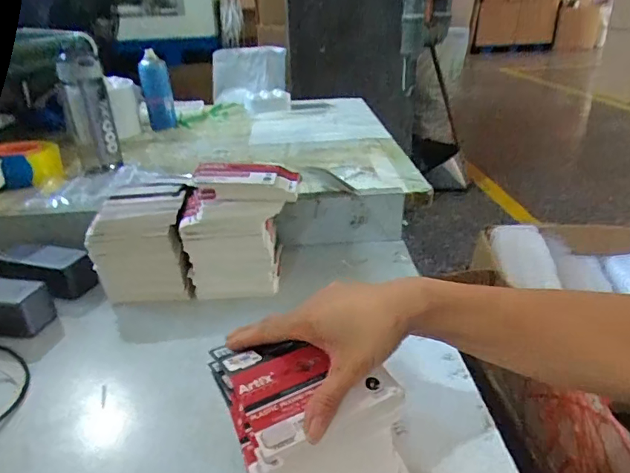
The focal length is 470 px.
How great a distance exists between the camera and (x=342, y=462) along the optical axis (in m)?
0.328

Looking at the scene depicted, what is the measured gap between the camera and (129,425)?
1.469 feet

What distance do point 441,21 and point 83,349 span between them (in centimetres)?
238.5

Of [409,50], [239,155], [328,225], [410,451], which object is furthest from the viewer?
[409,50]

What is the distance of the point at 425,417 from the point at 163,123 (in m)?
1.003

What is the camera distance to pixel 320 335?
0.335 metres

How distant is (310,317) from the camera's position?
0.339m

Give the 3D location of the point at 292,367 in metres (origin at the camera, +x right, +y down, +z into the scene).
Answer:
(-0.017, 0.097, 0.352)

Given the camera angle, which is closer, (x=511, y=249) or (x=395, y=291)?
(x=395, y=291)

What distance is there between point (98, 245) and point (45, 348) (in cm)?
13.2

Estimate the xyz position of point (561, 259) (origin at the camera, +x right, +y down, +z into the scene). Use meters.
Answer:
(0.593, 0.055, 1.140)

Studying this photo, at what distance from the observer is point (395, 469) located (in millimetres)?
345

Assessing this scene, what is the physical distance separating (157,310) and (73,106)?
486mm

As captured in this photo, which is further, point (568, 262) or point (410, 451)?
point (568, 262)

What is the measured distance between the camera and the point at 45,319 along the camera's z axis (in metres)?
0.578

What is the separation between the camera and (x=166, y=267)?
0.604m

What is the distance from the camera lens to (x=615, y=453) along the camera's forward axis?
52.2 cm

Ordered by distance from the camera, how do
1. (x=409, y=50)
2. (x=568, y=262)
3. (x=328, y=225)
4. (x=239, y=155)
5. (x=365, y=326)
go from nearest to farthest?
(x=365, y=326), (x=328, y=225), (x=239, y=155), (x=568, y=262), (x=409, y=50)

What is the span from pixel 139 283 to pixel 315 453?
378 mm

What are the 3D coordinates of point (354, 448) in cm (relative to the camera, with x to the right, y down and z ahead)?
(2.7, 14.8, 33.0)

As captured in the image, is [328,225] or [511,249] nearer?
[328,225]

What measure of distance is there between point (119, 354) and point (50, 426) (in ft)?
0.323

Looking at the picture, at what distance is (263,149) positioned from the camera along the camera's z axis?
102.5 cm
